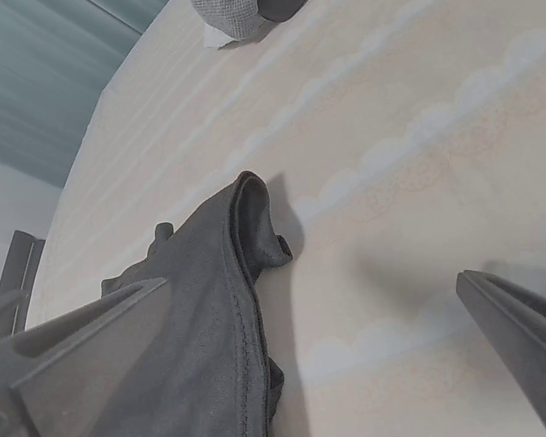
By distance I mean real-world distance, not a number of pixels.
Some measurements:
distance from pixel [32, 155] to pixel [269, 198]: 2594 millimetres
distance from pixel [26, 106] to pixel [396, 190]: 2310 millimetres
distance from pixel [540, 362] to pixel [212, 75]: 367 millimetres
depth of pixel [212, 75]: 336 millimetres
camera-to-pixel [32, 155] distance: 2023 millimetres
